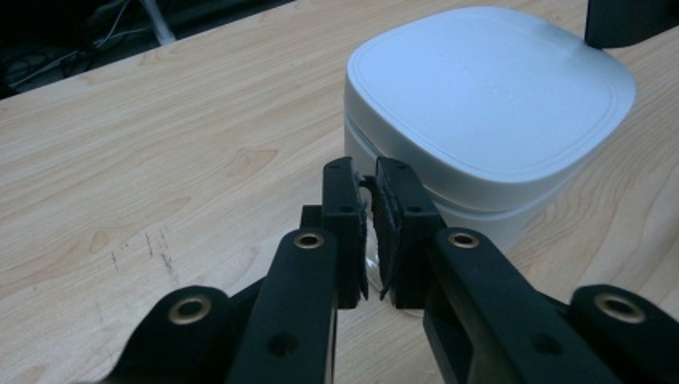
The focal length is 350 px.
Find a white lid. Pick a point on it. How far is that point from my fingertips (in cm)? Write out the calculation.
Where the fingertips would meet: at (371, 212), depth ≈ 11.2 cm
White lid: at (487, 100), depth ≈ 10.4 cm
Forward = object depth − fingertip depth = 10.4 − 11.2 = -0.8 cm
Right of the fingertips ≈ 3.4 cm
Down from the fingertips ≈ -3.4 cm
Total distance = √(forward² + right² + down²) = √((-0.8)² + 3.4² + (-3.4)²) = 4.9 cm
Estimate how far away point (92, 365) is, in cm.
17.0
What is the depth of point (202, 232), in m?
0.212
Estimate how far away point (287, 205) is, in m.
0.223
